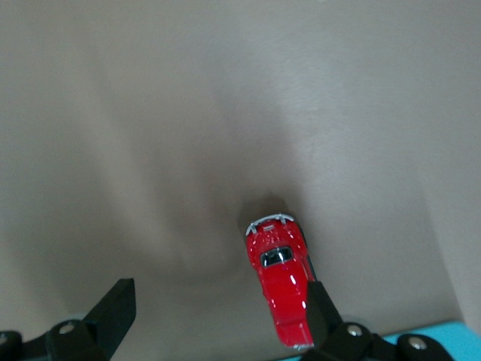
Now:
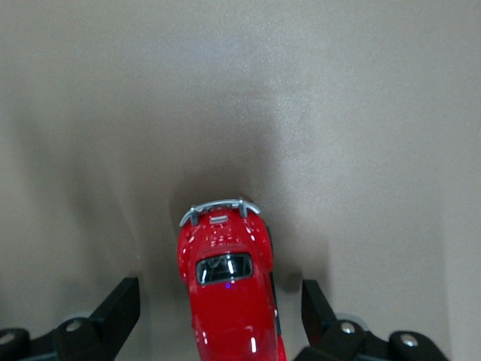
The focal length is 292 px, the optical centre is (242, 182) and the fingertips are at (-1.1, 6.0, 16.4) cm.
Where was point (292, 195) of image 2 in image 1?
[316, 203]
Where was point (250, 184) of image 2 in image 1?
[287, 199]
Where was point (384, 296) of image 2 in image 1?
[394, 263]
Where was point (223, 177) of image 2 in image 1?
[269, 198]
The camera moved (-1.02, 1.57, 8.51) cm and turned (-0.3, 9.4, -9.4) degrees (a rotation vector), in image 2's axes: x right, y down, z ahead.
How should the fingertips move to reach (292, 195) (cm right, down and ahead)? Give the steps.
Match in image 1: (316, 203)
Lens distortion: small
Corrected for the turn = (316, 203) rotated by (0.3, -9.4, 9.4) degrees = (263, 209)
Disparity in x = 263 - 292 = -29 px
Pixels from centre = 263 - 242 = 21 px
Depth = (focal length × move right - pixels from centre × move ahead) / disparity = (292 × (-1.02) - 21 × 8.51) / (-29) = (-297.84 - 178.71) / (-29) = -476.55 / (-29) = 16.4 cm
Right of the camera = (x - centre x) × depth / focal length = (292 - 242) × 16.4 / 292 = 2.8 cm
Down from the camera = (y - centre y) × depth / focal length = (195 - 182) × 16.4 / 292 = 0.7 cm
Offset = (right, down, depth) - fingertips = (2.8, 0.7, 16.4) - (-1.1, 6.0, 16.4) = (3.9, -5.3, 0.0) cm
Would the fingertips close on that exact spot? no
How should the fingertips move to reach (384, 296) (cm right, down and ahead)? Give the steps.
Match in image 1: (394, 263)
Lens distortion: small
Corrected for the turn = (394, 263) rotated by (0.3, -9.4, 9.4) degrees = (324, 275)
Disparity in x = 324 - 384 = -60 px
Pixels from centre = 324 - 242 = 82 px
Depth = (focal length × move right - pixels from centre × move ahead) / disparity = (292 × (-1.02) - 82 × 8.51) / (-60) = (-297.84 - 697.82) / (-60) = -995.66 / (-60) = 16.6 cm
Right of the camera = (x - centre x) × depth / focal length = (384 - 242) × 16.6 / 292 = 8.1 cm
Down from the camera = (y - centre y) × depth / focal length = (296 - 182) × 16.6 / 292 = 6.5 cm
Offset = (right, down, depth) - fingertips = (8.1, 6.5, 16.6) - (-1.1, 6.0, 16.4) = (9.2, 0.5, 0.2) cm
Would the fingertips close on that exact spot? no
